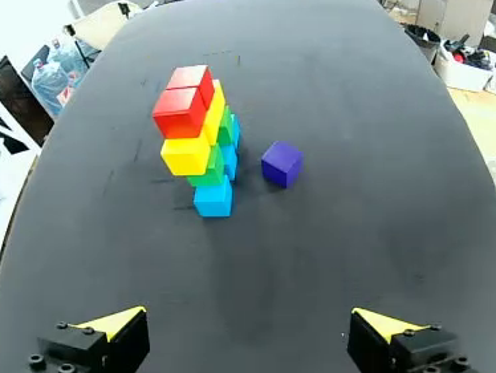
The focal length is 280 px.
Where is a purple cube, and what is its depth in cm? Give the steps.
Location: (283, 158)
Endpoints: (272, 181), (290, 145)
Apparent size = √((290 - 272)² + (181 - 145)²) = 40 px
Physical size ≈ 4.0 cm
Depth = focal length · physical size / apparent size = 280 · 4.0 / 40 = 28.0 cm
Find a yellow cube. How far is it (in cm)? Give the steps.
Location: (186, 154)
Endpoints: (164, 160), (210, 153)
Apparent size = √((210 - 164)² + (160 - 153)²) = 47 px
Physical size ≈ 3.8 cm
Depth = focal length · physical size / apparent size = 280 · 3.8 / 47 = 22.6 cm
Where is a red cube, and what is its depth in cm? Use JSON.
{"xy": [179, 110], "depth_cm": 19.2}
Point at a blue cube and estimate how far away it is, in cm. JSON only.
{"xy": [212, 201], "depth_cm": 25.6}
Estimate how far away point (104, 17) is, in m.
1.16
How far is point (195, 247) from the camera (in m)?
0.27
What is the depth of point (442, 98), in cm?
32.8
